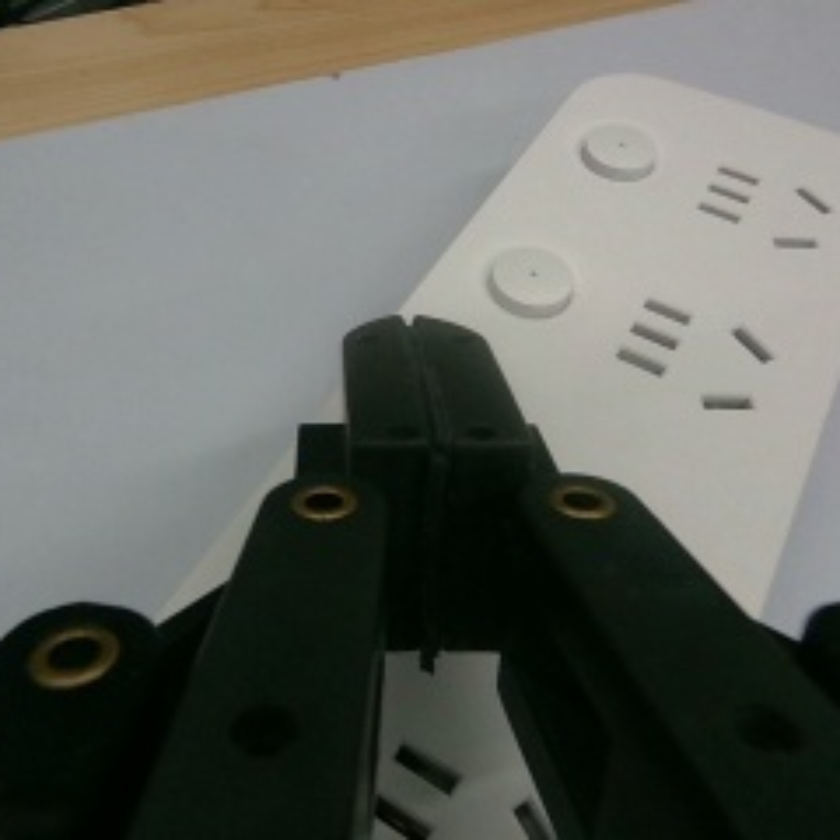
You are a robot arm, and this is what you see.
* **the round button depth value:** 12.9 centimeters
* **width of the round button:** 1.4 centimeters
